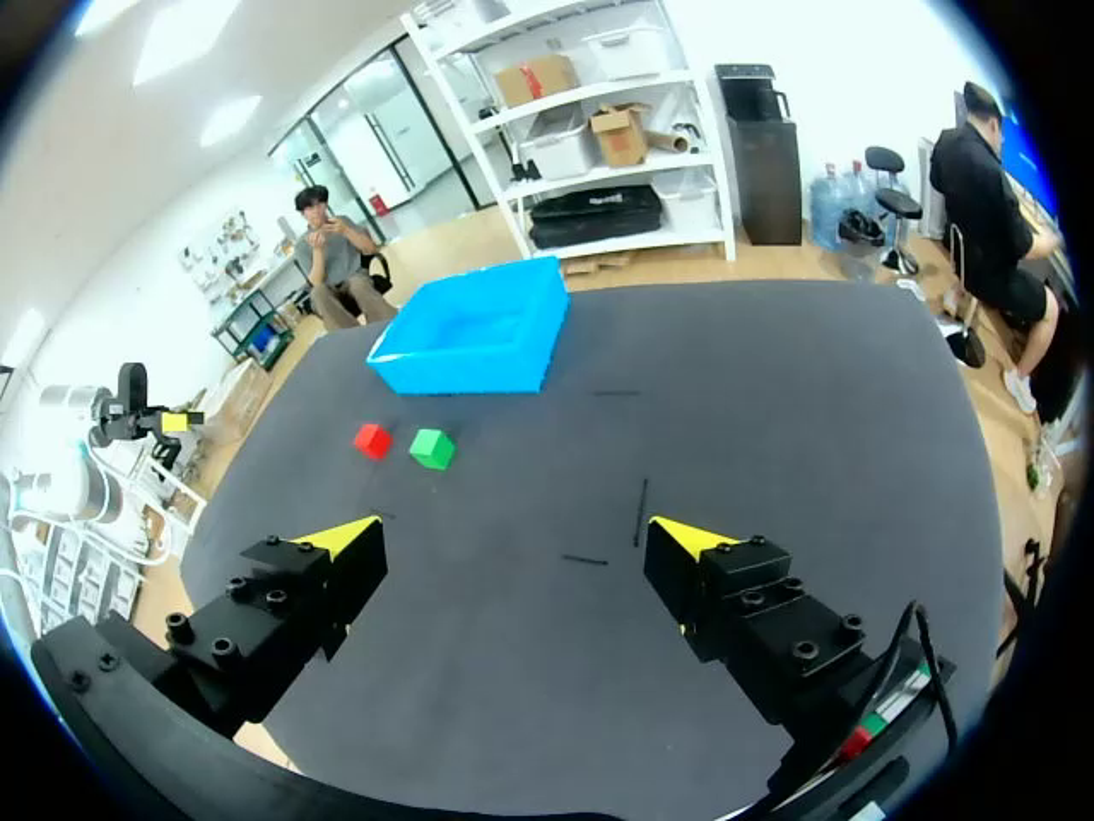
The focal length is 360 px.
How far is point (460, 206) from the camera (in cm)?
349.2
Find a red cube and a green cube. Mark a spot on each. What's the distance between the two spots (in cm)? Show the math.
Red cube: pixel (373, 440), depth ≈ 40.5 cm
Green cube: pixel (431, 448), depth ≈ 35.1 cm
Gap across the image ≈ 8.9 cm
Depth gap = 40.5 - 35.1 = 5.4 cm
Total distance = √(gap across the image² + depth gap²) = √(8.9² + 5.4²) = 10.4 cm
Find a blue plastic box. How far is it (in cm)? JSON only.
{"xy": [476, 332], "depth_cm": 50.5}
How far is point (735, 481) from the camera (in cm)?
24.3
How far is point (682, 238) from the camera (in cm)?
154.6
